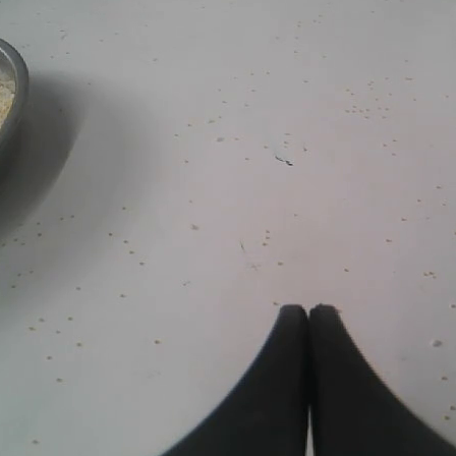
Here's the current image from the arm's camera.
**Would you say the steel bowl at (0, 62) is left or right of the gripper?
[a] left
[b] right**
[a]

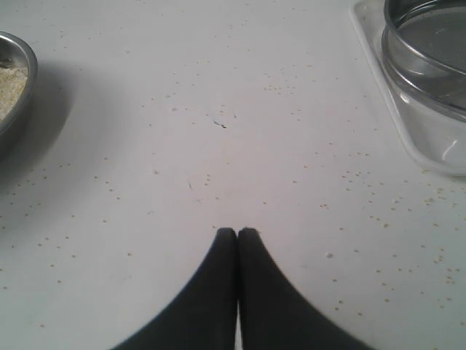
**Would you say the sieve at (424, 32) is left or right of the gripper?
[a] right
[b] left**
[a]

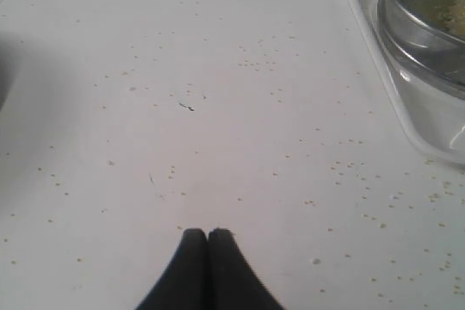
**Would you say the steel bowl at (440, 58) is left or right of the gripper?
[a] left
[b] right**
[b]

